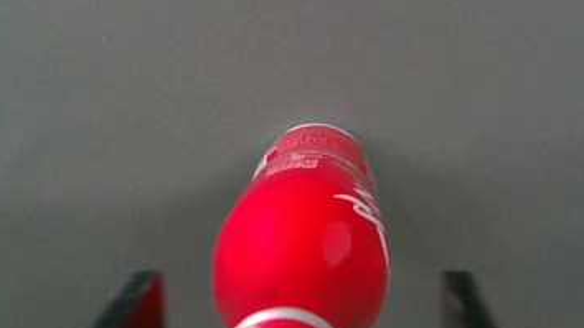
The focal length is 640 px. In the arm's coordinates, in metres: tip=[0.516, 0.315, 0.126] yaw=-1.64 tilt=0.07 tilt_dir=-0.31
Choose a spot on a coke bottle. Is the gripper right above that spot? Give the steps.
Coke bottle: at (299, 289)
Where the gripper would land: (294, 294)
Offset right in the image ~ 0.002 m
Offset up in the image ~ 0.006 m
Image right, in the arm's axes = (cos(yaw), sin(yaw)) = (cos(-1.64), sin(-1.64)) = (-0.069, -0.998)
Image up, in the arm's axes = (-sin(yaw), cos(yaw)) = (0.998, -0.069)
Move = offset right * image right + offset up * image up = 0.002 * (-0.069, -0.998) + 0.006 * (0.998, -0.069) = (0.006, -0.002) m
Goal = tip + move = (0.516, 0.315) + (0.006, -0.002) = (0.522, 0.313) m
Distance to move = sqrt(0.006**2 + (-0.002)**2) = 0.006 m
Lined up (within 0.02 m)? 0.006 < 0.02, so yes
